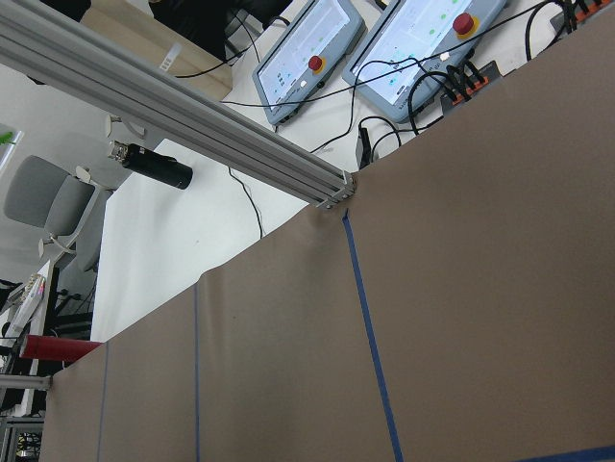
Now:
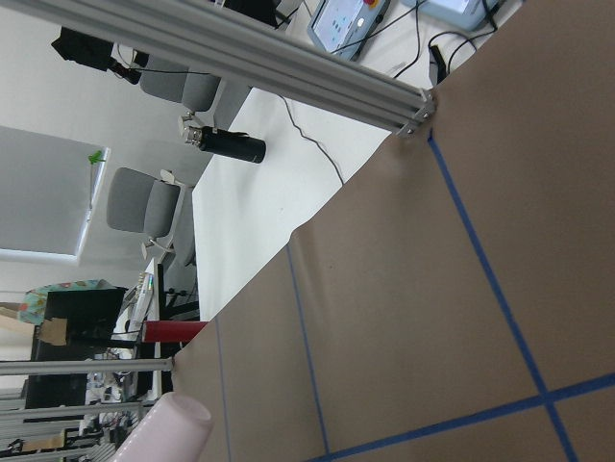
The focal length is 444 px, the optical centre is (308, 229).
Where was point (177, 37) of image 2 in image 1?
[113, 90]
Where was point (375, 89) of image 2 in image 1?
[301, 167]
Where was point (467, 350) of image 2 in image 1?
[346, 426]
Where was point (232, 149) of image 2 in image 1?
[156, 171]
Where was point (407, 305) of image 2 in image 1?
[300, 371]
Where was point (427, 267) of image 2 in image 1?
[323, 338]
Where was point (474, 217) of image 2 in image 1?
[371, 300]
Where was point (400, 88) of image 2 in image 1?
[324, 168]
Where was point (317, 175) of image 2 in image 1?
[238, 217]
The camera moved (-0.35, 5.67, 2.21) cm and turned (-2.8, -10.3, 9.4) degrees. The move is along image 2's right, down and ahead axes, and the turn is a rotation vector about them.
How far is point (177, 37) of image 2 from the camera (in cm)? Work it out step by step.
Match in image 1: (113, 90)
Lens distortion: small
Without the rotation = (113, 90) rotated by (2.8, 10.3, -9.4) degrees = (179, 101)
Disparity in y = 101 − 37 = 64 px
Pixels from centre = 101 − 229 = -128 px
Depth = (focal length × move down − pixels from centre × move ahead) ÷ disparity = (444 × 5.67 − (-128) × 2.21) ÷ 64 = (2517.48 − (-282.88)) ÷ 64 = 2800.36 ÷ 64 = 43.8 cm
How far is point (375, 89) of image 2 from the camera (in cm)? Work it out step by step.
Match in image 1: (301, 167)
Lens distortion: small
Without the rotation = (301, 167) rotated by (2.8, 10.3, -9.4) degrees = (369, 139)
Disparity in y = 139 − 89 = 50 px
Pixels from centre = 139 − 229 = -90 px
Depth = (focal length × move down − pixels from centre × move ahead) ÷ disparity = (444 × 5.67 − (-90) × 2.21) ÷ 50 = (2517.48 − (-198.9)) ÷ 50 = 2716.38 ÷ 50 = 54.3 cm
